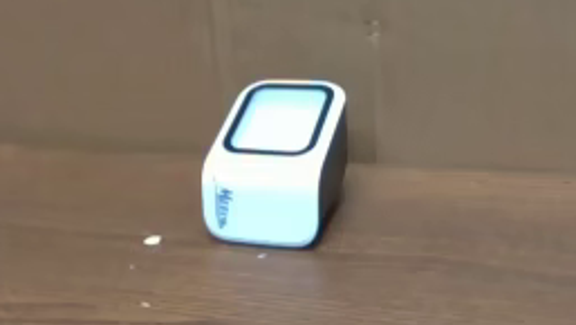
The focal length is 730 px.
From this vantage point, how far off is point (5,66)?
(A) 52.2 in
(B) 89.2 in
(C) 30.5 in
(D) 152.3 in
C
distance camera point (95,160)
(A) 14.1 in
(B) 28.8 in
B
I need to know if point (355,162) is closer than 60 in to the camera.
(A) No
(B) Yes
B
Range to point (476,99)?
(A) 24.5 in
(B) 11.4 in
A
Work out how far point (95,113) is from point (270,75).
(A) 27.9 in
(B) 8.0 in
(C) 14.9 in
B
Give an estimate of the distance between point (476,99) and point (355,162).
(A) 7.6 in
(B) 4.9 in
B
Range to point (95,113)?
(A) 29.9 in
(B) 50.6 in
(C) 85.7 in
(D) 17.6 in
A
